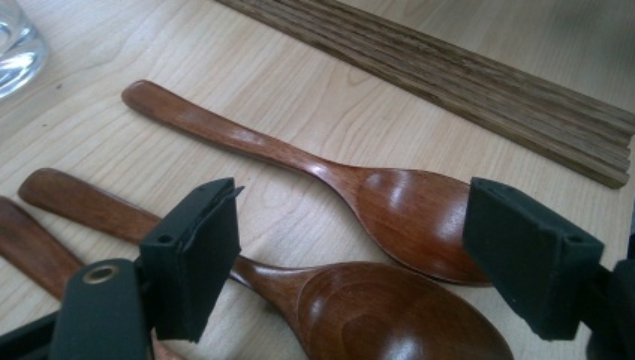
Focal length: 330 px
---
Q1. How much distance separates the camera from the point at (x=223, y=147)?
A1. Around 0.145 m.

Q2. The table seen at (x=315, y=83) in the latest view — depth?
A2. Around 0.168 m.

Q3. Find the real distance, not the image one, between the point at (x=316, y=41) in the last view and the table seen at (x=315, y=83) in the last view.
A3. Around 0.028 m.

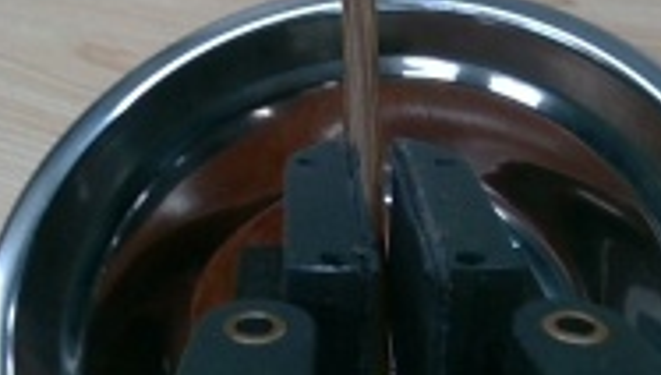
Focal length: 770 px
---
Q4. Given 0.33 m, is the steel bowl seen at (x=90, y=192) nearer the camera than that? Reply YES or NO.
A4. YES.

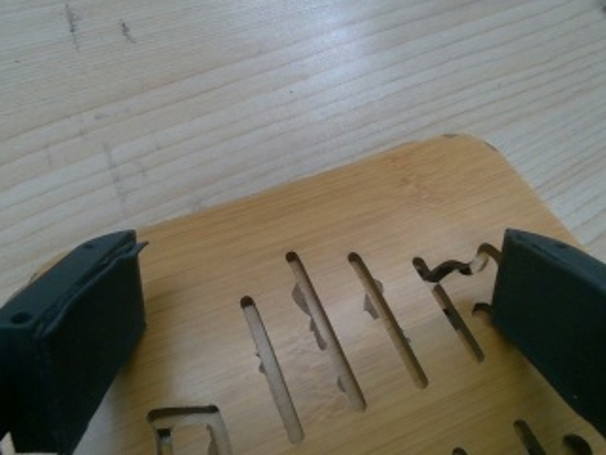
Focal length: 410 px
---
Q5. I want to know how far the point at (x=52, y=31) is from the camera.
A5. Around 0.168 m.

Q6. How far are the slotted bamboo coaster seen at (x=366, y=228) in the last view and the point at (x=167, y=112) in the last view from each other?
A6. Around 0.084 m.

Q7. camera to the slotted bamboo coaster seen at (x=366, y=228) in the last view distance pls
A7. Around 0.116 m.

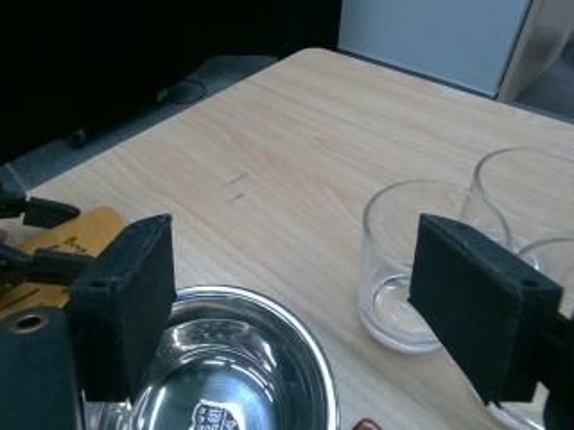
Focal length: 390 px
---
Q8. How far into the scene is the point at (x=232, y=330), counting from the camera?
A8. Around 0.232 m.

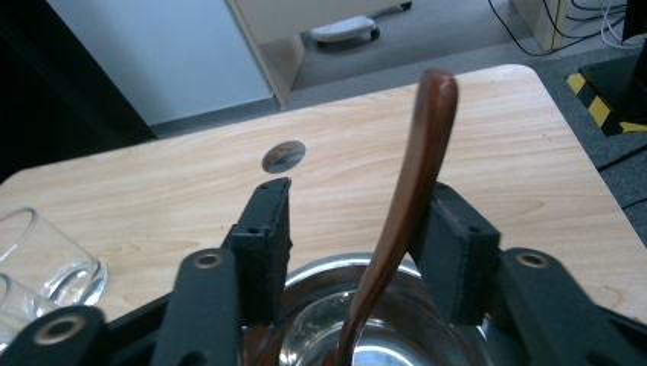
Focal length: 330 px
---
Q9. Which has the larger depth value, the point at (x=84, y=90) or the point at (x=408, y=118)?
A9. The point at (x=84, y=90).

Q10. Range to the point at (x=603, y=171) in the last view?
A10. Around 0.875 m.

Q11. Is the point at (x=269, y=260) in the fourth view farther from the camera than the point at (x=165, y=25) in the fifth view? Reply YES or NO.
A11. NO.

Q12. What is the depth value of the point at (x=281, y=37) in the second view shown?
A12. Around 0.168 m.

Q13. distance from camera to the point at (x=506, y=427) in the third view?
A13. Around 0.092 m.

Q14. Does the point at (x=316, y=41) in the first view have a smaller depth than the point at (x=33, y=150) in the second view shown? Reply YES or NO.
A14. YES.

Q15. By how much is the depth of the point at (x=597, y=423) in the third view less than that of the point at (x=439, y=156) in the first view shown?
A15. 0.080 m.

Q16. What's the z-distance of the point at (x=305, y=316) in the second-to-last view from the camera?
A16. Around 0.267 m.

